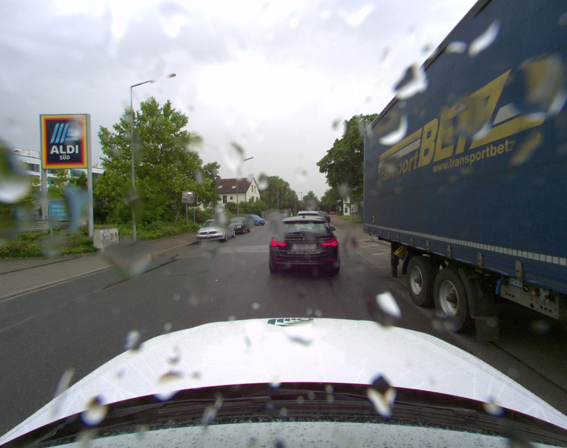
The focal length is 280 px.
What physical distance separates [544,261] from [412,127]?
118 inches

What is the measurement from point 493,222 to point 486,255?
1.19ft

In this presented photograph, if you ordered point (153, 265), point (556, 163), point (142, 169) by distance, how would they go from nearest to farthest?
1. point (556, 163)
2. point (153, 265)
3. point (142, 169)

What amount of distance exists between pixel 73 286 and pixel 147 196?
1408cm

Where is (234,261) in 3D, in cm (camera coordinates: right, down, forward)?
(-155, 117, 905)

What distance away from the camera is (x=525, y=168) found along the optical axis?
2276 millimetres

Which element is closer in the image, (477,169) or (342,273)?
(477,169)

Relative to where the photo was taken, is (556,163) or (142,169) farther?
(142,169)

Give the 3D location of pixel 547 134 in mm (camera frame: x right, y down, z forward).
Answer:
(1992, -667, 2067)

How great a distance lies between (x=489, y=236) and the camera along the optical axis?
2.75 metres

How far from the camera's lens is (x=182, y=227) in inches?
857

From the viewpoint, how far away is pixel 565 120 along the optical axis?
6.31 feet

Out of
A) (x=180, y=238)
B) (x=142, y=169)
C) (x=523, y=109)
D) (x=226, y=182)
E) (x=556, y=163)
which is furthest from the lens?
(x=226, y=182)

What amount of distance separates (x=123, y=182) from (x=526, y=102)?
23914mm

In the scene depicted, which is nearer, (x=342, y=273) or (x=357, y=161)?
(x=342, y=273)

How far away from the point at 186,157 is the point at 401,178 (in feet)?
72.7

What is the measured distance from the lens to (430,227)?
3.86m

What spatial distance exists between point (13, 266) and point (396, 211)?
39.3 ft

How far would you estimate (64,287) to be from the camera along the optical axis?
6.72 metres

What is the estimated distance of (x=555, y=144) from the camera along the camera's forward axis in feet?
6.55

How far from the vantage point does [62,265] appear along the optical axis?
9.54 metres

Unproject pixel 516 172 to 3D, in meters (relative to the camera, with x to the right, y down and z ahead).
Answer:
(1.99, -0.44, 2.35)

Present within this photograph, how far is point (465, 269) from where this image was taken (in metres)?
3.22
